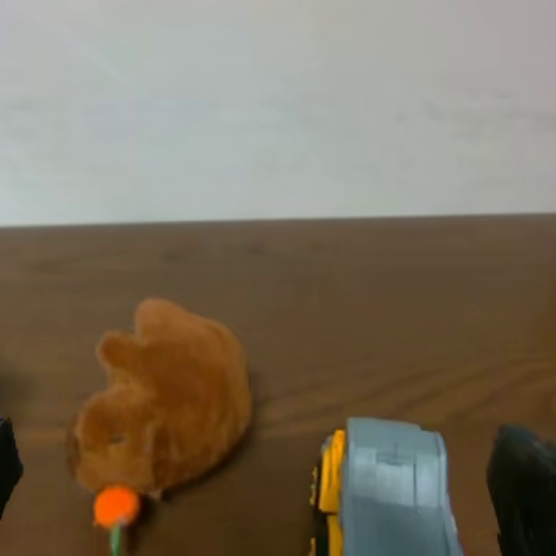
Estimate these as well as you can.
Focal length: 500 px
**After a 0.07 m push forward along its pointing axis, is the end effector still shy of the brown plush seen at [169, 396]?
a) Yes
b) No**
a

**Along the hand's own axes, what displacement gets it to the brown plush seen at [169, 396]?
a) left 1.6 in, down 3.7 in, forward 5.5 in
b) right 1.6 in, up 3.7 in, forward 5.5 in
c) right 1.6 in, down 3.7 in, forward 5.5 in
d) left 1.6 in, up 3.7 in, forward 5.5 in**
a

